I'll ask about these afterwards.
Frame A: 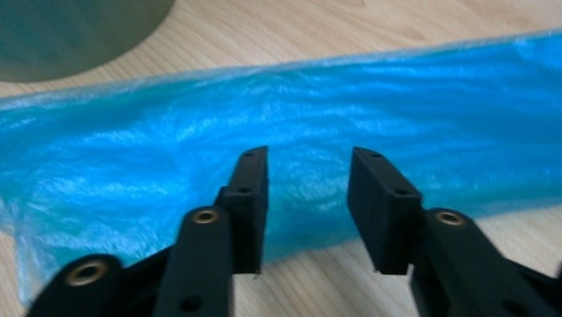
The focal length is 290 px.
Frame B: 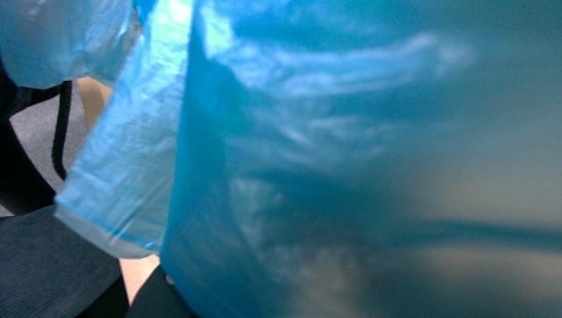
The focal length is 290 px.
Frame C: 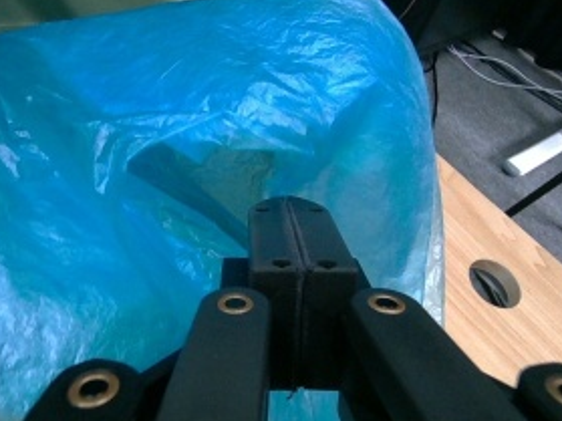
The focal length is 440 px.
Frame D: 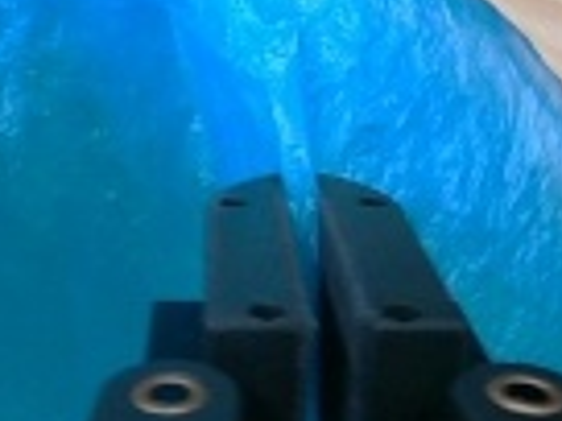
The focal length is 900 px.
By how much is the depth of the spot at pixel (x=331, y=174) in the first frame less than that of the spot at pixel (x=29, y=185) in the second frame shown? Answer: 10.5 inches.
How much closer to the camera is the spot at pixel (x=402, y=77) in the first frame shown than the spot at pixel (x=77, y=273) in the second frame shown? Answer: 3.7 inches.
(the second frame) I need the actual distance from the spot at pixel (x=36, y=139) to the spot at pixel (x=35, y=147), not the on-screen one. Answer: 1.9 inches.
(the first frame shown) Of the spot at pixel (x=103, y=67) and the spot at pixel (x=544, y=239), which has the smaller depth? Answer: The spot at pixel (x=544, y=239).
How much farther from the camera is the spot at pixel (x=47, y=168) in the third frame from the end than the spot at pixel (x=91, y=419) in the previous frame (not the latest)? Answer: 42.5 inches.
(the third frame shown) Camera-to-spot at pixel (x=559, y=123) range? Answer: 69.3 inches.
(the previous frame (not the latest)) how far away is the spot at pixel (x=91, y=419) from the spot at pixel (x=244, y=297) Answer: 1.2 inches.
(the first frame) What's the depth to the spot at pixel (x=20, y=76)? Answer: 7.0 inches.
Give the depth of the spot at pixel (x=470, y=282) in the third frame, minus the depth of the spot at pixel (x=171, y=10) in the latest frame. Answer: 11.3 inches.
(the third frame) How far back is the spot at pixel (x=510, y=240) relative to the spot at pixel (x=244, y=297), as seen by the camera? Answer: 15.2 inches.
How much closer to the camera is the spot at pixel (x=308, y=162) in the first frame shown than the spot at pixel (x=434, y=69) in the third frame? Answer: 63.6 inches.
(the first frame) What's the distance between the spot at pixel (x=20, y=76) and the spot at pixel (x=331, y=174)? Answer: 7.8 inches.
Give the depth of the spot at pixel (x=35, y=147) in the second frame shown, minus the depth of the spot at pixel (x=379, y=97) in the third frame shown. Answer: 41.5 inches.
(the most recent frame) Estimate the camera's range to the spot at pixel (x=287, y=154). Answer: 4.5 inches.
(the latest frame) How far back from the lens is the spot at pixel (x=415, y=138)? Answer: 5.1 inches.
